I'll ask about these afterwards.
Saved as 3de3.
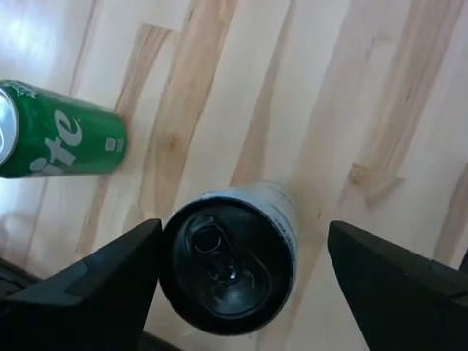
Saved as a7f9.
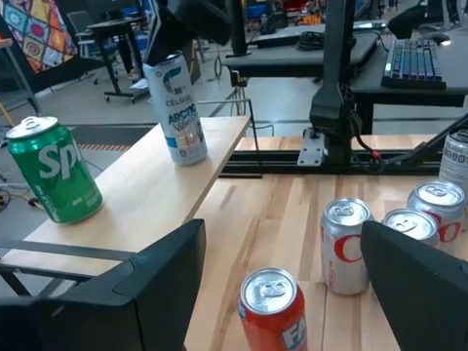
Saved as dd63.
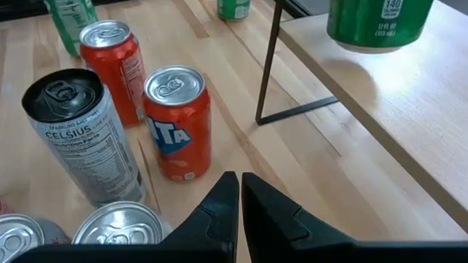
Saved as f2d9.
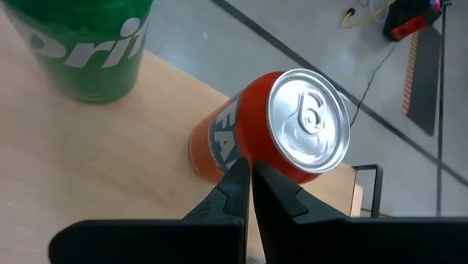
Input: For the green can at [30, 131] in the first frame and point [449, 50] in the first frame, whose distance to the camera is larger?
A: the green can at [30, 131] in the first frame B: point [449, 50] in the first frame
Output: B
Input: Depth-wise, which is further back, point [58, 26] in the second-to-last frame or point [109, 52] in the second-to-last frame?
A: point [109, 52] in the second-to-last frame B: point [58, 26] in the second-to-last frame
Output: B
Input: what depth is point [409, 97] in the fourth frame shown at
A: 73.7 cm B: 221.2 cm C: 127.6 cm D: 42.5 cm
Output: B
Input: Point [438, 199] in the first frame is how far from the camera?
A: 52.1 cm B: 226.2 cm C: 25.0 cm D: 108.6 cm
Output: C
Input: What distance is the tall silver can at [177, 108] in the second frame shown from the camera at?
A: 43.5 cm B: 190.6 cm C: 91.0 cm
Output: A
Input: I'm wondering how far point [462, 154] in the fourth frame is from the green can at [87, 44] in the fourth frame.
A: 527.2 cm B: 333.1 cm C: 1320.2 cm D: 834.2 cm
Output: B
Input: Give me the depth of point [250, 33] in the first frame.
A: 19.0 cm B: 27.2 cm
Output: B
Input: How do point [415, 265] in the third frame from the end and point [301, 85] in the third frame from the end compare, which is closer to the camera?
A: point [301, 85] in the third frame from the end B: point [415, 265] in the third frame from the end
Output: B
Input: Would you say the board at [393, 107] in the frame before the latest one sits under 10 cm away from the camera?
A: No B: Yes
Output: A
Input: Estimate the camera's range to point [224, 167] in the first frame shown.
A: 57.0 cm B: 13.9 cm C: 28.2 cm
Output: C
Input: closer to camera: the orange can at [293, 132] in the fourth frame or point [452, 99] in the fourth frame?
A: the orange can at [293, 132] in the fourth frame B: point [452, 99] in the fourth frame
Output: A
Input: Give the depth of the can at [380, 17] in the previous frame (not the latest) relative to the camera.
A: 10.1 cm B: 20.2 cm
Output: B
